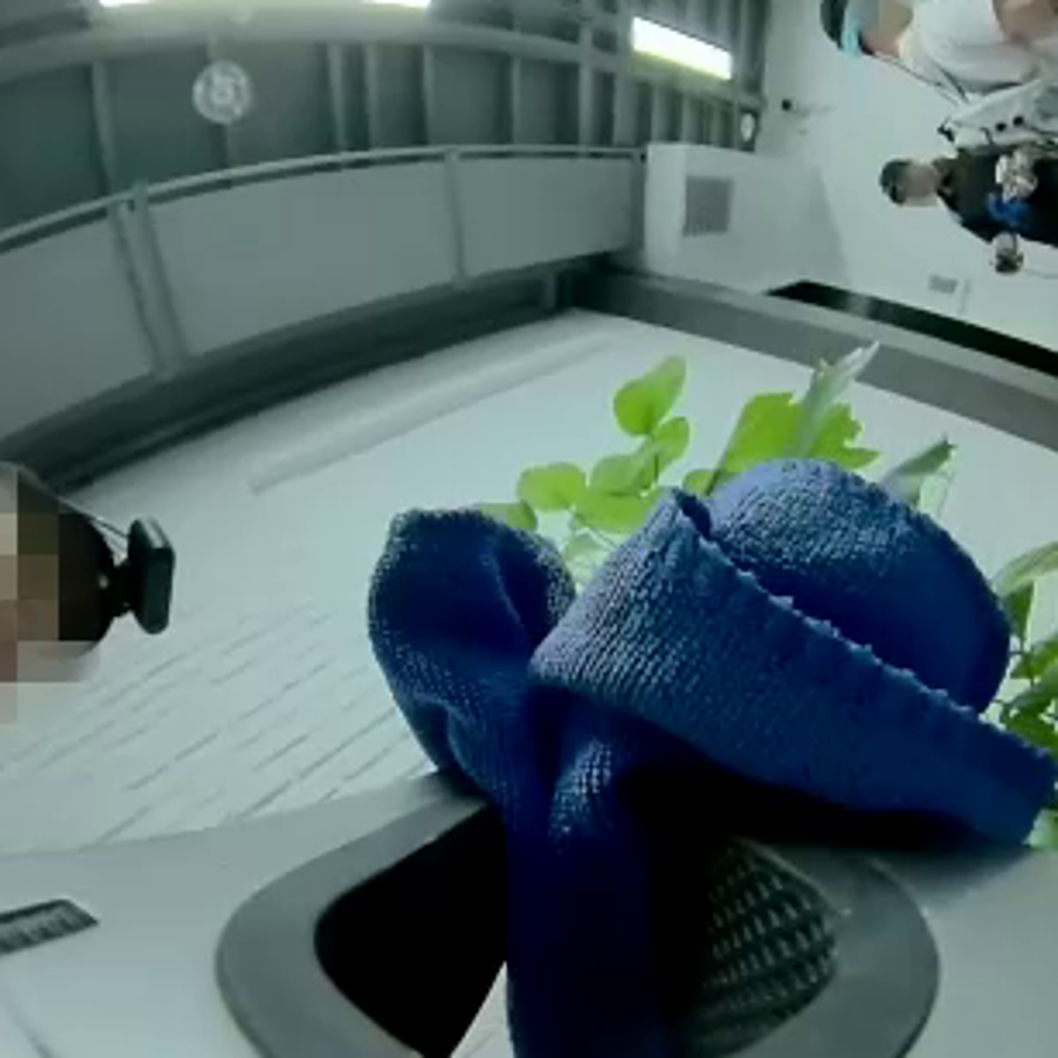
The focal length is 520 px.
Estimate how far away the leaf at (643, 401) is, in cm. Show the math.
Real size: about 12.4 cm
Opposite edges: (621, 424), (682, 363)
Size in the image = sqrt((682 - 621)^2 + (424 - 363)^2) = 86 px
Depth = focal length * real size / size in the image = 520 * 12.4 / 86 = 75.0 cm
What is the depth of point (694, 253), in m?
3.234
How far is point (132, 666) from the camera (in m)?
1.002
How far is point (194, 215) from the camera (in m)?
1.440
